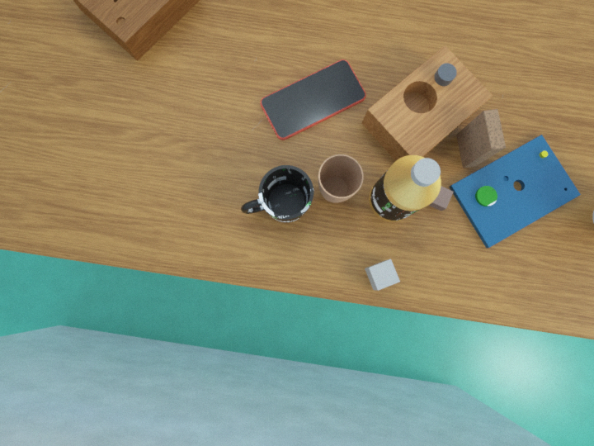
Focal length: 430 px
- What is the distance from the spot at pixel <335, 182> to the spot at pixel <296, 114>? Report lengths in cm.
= 12
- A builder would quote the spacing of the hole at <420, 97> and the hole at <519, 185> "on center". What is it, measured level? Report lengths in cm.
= 20
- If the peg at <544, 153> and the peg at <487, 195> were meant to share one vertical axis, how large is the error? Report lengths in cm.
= 11
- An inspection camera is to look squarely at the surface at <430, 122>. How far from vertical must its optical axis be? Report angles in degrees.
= 0
